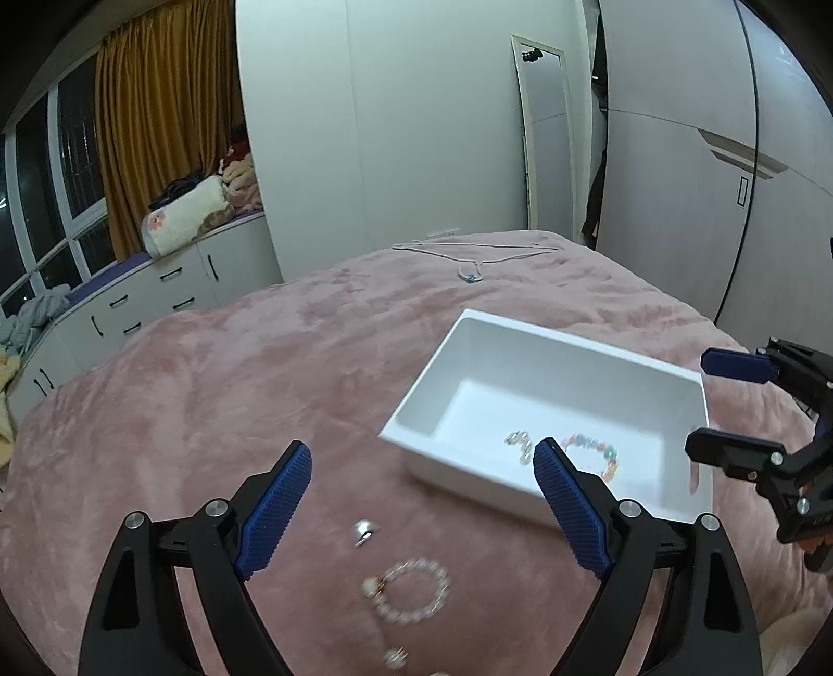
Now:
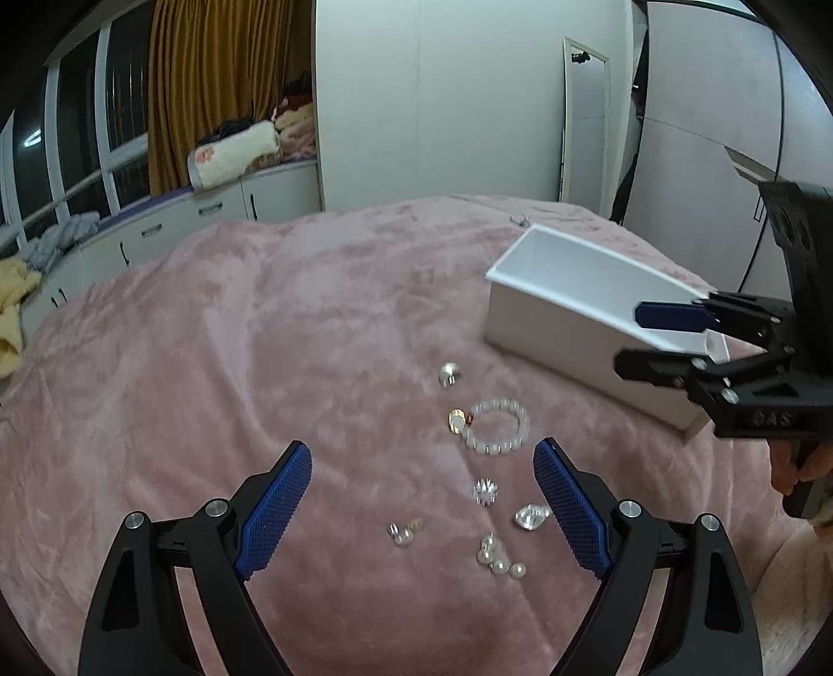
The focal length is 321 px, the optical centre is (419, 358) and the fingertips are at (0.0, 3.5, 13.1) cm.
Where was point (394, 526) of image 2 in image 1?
out of view
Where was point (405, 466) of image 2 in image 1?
[315, 638]
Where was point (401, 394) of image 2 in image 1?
[312, 560]
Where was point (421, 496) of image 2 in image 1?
[330, 666]
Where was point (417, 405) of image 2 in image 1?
[328, 572]
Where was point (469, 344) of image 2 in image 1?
[389, 486]
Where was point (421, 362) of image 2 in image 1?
[335, 515]
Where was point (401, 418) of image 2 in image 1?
[312, 589]
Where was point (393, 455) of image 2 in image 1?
[304, 628]
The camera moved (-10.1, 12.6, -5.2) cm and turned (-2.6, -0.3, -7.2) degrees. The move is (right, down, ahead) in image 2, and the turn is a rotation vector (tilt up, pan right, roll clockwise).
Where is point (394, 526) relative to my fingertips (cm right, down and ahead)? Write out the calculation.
Match in image 1: out of view, so can't triangulate
Depth by eye ≈ 20.1 cm
Right of the camera ≈ -1.8 cm
Down from the camera ≈ 11.7 cm
Offset = (right, down, depth) − fingertips = (-1.8, 11.7, 20.1) − (0.0, 3.5, 13.1) = (-1.8, 8.2, 7.0) cm
Between the fingers? no
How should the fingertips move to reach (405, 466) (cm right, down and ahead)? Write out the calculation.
Match in image 1: (315, 638)
Lens distortion: too large to triangulate
Depth by eye ≈ 24.0 cm
Right of the camera ≈ -1.1 cm
Down from the camera ≈ 8.4 cm
Offset = (right, down, depth) − fingertips = (-1.1, 8.4, 24.0) − (0.0, 3.5, 13.1) = (-1.1, 4.9, 10.9) cm
Between the fingers? no
